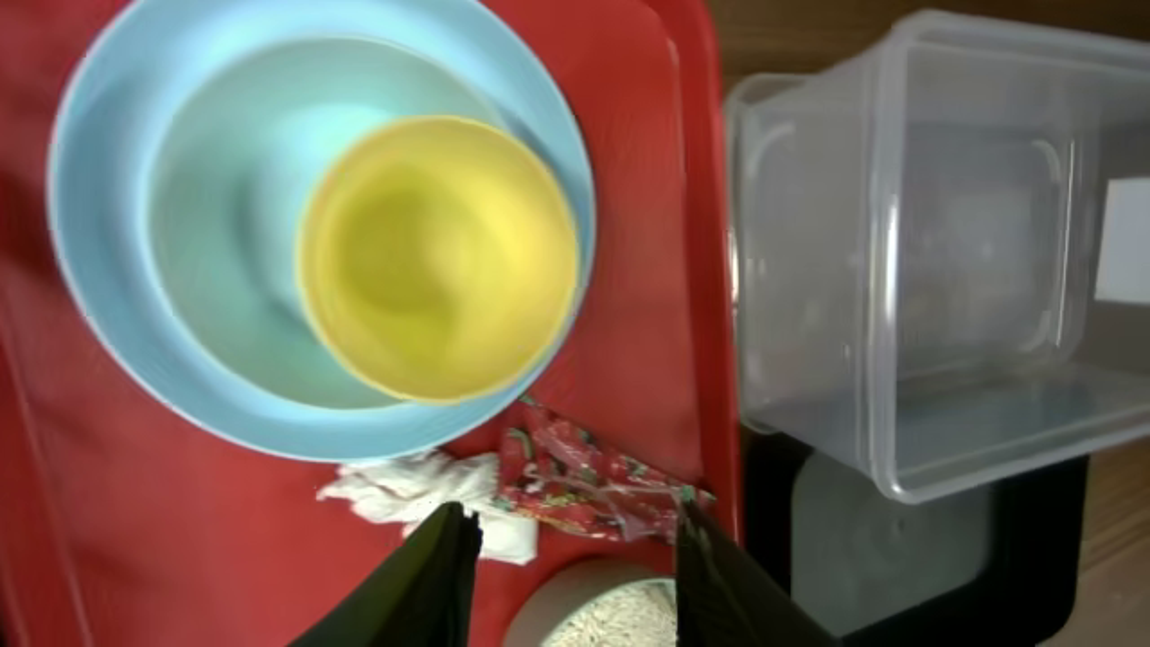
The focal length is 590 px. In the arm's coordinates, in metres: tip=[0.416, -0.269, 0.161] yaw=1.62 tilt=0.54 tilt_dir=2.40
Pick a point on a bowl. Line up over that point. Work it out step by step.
Bowl: pixel (441, 245)
Spot straight below the gripper: (420, 370)
Offset right in the image ~ 0.008 m
Offset up in the image ~ 0.053 m
Image right, in the arm's axes = (cos(yaw), sin(yaw)) = (cos(1.62), sin(1.62)) = (-0.049, 0.999)
Image up, in the arm's axes = (-sin(yaw), cos(yaw)) = (-0.999, -0.049)
Move = offset right * image right + offset up * image up = 0.008 * (-0.049, 0.999) + 0.053 * (-0.999, -0.049) = (-0.053, 0.005) m
Target = tip + move = (0.416, -0.269) + (-0.053, 0.005) = (0.363, -0.264) m
Distance to move = sqrt((-0.053)**2 + 0.005**2) = 0.053 m
Already lined up (within 0.02 m)? 0.053 >= 0.02, so no
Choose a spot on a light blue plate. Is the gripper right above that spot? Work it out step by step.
Light blue plate: pixel (173, 42)
Spot straight below the gripper: (420, 370)
Offset right in the image ~ -0.080 m
Offset up in the image ~ 0.115 m
Image right, in the arm's axes = (cos(yaw), sin(yaw)) = (cos(1.62), sin(1.62)) = (-0.049, 0.999)
Image up, in the arm's axes = (-sin(yaw), cos(yaw)) = (-0.999, -0.049)
Move = offset right * image right + offset up * image up = -0.080 * (-0.049, 0.999) + 0.115 * (-0.999, -0.049) = (-0.111, -0.086) m
Target = tip + move = (0.416, -0.269) + (-0.111, -0.086) = (0.305, -0.355) m
Distance to move = sqrt((-0.111)**2 + (-0.086)**2) = 0.140 m
Lined up (within 0.02 m)? 0.140 >= 0.02, so no
